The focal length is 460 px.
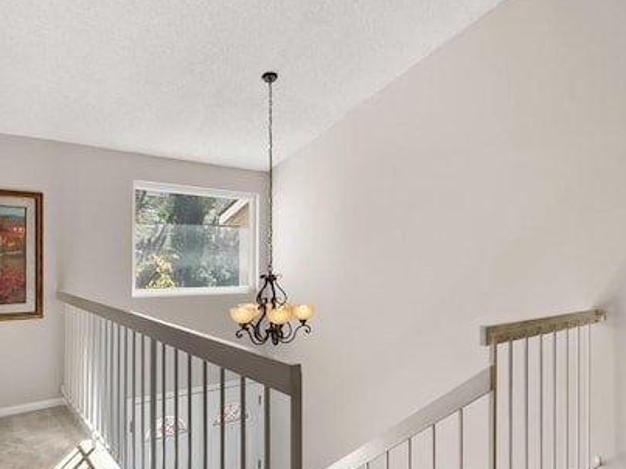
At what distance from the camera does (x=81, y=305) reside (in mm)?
3078

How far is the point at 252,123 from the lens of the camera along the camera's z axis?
4247 millimetres

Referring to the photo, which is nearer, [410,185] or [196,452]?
[410,185]

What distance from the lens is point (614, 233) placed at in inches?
103

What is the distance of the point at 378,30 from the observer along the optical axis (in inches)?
129

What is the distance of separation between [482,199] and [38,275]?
360 centimetres

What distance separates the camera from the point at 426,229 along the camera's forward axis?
3634mm

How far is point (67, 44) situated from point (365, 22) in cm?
189

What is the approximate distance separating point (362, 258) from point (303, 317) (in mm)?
1183

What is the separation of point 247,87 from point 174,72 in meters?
0.58

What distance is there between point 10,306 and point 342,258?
2.86m

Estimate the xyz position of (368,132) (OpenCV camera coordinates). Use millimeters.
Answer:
(494, -890, 4163)

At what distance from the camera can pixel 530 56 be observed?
3055mm

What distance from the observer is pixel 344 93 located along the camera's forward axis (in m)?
4.01

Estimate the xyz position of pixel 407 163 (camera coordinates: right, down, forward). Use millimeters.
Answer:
(769, -565, 3808)

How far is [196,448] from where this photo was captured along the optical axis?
4.78 m

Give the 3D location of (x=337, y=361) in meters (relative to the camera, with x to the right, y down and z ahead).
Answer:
(0.24, 1.22, 4.39)

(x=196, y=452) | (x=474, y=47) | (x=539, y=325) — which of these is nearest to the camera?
(x=539, y=325)

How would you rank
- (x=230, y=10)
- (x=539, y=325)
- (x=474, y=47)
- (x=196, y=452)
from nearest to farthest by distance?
(x=539, y=325)
(x=230, y=10)
(x=474, y=47)
(x=196, y=452)

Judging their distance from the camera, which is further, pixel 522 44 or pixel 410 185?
pixel 410 185

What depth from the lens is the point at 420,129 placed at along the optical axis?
12.2 feet

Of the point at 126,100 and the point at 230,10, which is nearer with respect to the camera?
the point at 230,10

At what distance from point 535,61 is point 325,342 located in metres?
2.95
